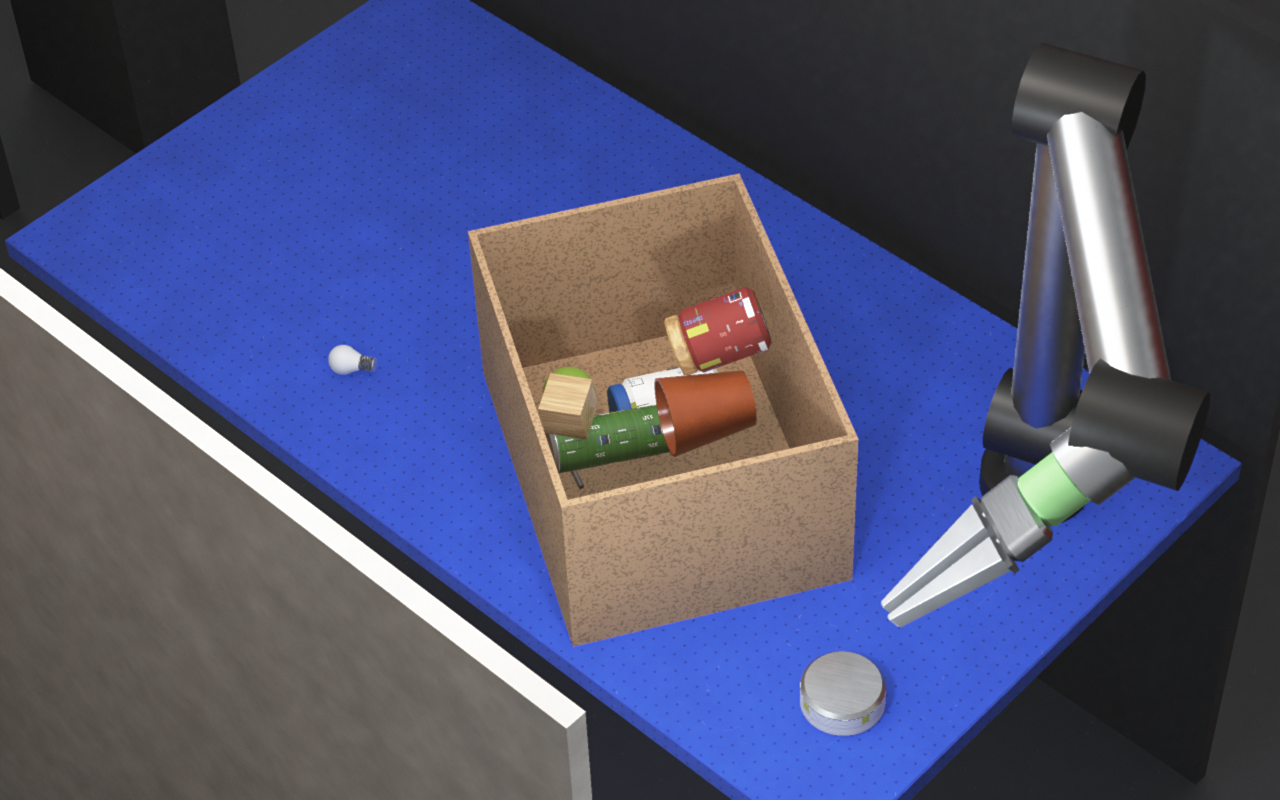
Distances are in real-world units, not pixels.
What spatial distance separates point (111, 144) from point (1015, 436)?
1.960 metres

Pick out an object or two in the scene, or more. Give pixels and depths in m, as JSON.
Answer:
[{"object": "bulb", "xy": [350, 360], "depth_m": 3.002}, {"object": "jar", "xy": [718, 332], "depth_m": 2.743}]

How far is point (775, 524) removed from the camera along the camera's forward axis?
270.1 cm

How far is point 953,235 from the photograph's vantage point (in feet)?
10.109

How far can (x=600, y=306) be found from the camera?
2.981 m

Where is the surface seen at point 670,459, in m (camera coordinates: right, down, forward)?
(0.033, 0.064, 2.919)

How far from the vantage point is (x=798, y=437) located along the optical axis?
286.8 centimetres

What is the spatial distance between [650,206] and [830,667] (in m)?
0.547

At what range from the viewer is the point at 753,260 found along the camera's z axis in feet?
9.491

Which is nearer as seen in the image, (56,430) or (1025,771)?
(56,430)

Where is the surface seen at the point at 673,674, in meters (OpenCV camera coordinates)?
(0.034, 0.277, 2.728)

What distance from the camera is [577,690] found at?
3501 mm

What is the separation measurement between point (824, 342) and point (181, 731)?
33.62 inches

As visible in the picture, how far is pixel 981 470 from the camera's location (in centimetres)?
285.7

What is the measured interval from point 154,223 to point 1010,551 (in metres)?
1.289

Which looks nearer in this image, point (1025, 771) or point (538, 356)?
point (538, 356)

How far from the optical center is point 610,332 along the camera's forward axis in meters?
3.015

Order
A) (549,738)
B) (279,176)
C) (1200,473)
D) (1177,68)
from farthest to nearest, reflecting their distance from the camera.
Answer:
1. (279,176)
2. (1200,473)
3. (1177,68)
4. (549,738)
